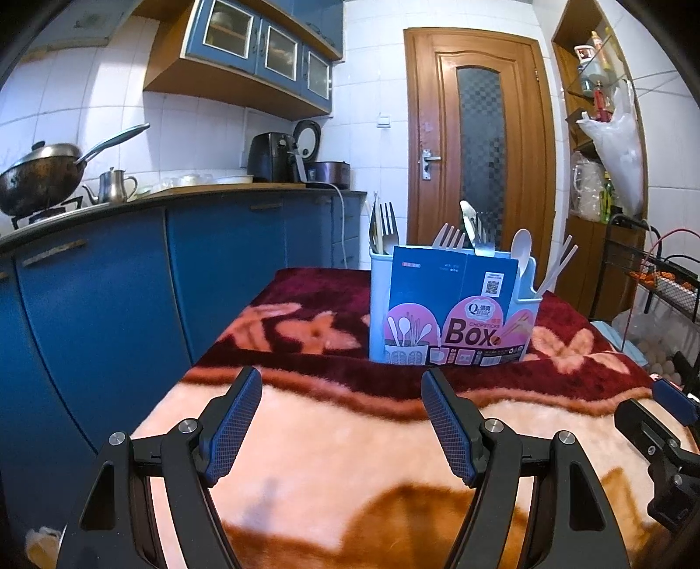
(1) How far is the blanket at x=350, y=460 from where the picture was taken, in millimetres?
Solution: Measured from the camera, the blanket at x=350, y=460 is 159 mm away.
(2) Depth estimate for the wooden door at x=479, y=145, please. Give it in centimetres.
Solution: The camera sees the wooden door at x=479, y=145 at a depth of 116.5 cm.
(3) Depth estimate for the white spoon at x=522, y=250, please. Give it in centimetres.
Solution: Seen from the camera, the white spoon at x=522, y=250 lies at a depth of 26.1 cm.
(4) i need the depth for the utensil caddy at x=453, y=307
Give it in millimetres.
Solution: The utensil caddy at x=453, y=307 appears at a camera distance of 232 mm.
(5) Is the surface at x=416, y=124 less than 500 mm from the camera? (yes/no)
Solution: no
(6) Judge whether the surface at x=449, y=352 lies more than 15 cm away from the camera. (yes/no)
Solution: yes
